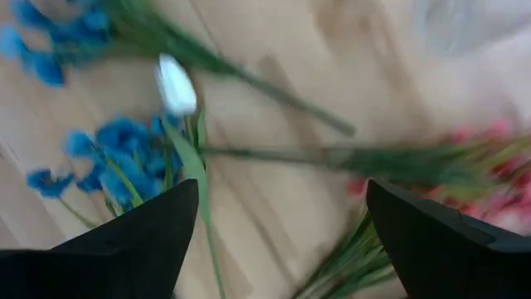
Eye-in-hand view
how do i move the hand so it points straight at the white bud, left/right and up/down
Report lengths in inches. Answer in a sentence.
Move 3.3 inches left and 1.0 inches up.
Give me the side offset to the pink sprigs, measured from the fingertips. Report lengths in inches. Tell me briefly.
About 6.5 inches right.
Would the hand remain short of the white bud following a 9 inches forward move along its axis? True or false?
false
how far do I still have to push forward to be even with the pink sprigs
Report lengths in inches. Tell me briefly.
About 3.7 inches.
